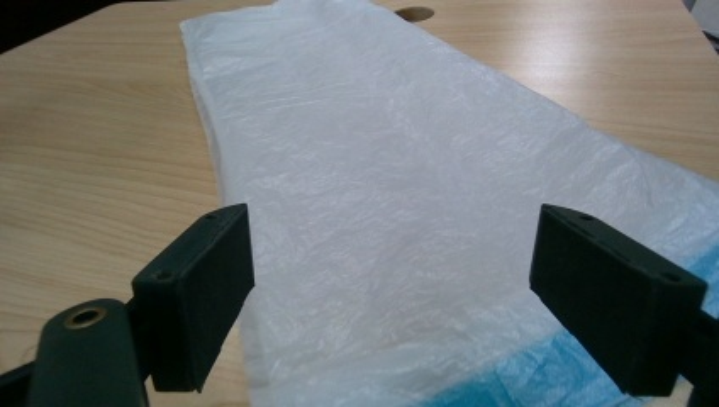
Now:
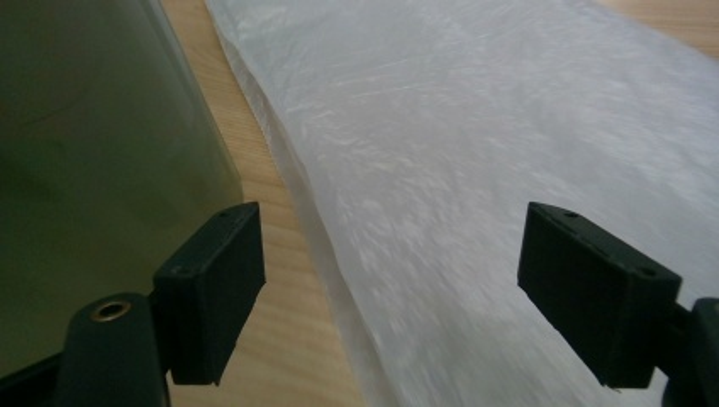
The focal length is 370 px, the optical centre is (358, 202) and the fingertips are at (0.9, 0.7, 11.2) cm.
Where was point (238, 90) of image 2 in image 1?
[195, 112]
